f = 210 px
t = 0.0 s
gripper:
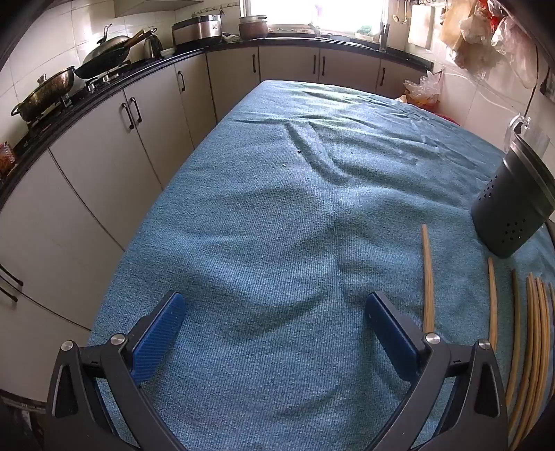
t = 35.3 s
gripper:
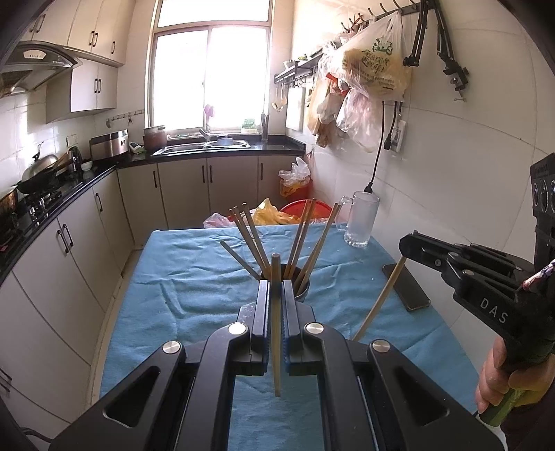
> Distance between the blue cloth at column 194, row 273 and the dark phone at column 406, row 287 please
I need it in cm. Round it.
51
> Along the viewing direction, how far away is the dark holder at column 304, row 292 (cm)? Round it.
32
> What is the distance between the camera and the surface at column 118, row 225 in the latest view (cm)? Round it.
128
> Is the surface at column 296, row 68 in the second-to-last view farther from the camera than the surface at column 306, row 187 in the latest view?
No
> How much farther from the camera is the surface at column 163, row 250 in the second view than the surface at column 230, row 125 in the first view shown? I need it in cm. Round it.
29
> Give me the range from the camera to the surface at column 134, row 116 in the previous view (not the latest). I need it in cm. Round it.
65
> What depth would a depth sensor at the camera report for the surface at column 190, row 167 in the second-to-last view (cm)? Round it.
18
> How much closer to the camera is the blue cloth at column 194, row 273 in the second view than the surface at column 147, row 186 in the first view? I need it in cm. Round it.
40
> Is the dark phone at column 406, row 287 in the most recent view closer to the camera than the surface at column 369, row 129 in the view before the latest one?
No
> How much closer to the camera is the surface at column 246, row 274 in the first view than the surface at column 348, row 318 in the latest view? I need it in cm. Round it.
26
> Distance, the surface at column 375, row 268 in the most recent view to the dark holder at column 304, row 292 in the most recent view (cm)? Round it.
30
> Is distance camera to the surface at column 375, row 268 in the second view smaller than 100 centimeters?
Yes
